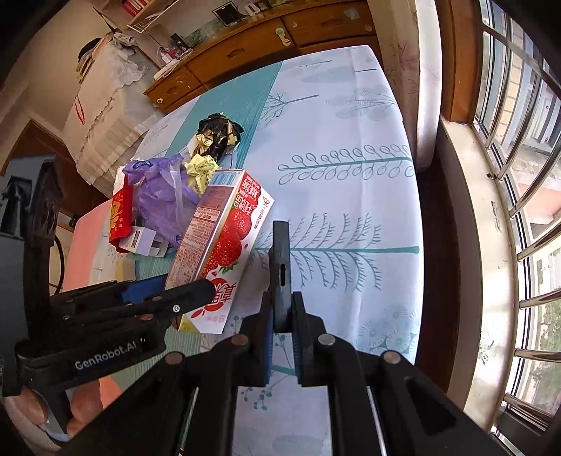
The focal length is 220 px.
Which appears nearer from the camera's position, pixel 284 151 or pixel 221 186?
pixel 221 186

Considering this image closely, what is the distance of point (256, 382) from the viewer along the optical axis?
0.062 m

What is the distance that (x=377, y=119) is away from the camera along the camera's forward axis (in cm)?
18.4

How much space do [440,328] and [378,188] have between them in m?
0.730

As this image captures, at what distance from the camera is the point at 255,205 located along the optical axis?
173mm

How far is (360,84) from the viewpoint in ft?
0.696

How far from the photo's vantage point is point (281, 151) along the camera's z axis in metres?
0.222

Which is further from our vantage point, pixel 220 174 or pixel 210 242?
pixel 220 174

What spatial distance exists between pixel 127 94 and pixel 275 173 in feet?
4.268

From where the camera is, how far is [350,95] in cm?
21.2

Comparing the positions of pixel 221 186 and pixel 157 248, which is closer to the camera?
pixel 221 186

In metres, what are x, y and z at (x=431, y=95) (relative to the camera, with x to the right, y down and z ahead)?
(0.428, -0.416, 0.392)

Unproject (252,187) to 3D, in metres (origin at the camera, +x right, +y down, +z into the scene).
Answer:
(-0.023, -0.043, 0.166)

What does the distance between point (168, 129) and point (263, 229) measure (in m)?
0.435

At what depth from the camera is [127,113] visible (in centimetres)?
82.4

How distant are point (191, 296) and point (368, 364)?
0.104 m

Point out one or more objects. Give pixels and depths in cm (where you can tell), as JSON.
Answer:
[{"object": "carton", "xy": [224, 242], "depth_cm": 15.6}, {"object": "wooden dresser", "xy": [281, 46]}]

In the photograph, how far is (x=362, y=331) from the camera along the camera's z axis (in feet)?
0.435
